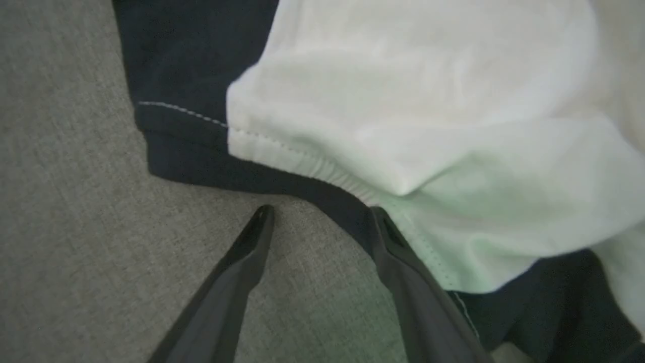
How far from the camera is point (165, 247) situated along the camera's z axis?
9.4 centimetres

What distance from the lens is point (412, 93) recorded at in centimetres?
10.4

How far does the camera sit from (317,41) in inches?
3.95

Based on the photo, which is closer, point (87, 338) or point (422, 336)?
point (422, 336)

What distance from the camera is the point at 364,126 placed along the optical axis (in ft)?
0.327

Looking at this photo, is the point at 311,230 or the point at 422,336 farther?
the point at 311,230

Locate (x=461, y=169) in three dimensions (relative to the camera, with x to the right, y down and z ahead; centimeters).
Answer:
(5.4, -0.4, 9.5)

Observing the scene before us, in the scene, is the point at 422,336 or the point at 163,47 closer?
the point at 422,336

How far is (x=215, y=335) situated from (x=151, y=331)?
0.185 ft

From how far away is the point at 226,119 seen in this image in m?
0.088

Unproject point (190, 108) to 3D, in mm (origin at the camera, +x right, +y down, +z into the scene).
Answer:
(-46, -26, 88)

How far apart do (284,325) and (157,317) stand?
0.160ft

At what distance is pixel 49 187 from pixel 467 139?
16.2 centimetres

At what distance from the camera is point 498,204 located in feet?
0.317

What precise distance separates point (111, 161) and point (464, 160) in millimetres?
133

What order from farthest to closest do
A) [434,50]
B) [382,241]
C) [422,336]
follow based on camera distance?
[434,50] → [382,241] → [422,336]

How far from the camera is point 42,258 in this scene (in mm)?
91

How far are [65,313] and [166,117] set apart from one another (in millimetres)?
86

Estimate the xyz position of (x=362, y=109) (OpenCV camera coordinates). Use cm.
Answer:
(1.7, -2.9, 10.0)

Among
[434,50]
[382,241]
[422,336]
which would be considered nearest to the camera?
[422,336]

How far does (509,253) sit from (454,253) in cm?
2.2

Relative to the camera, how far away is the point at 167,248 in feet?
0.308

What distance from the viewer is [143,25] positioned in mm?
92
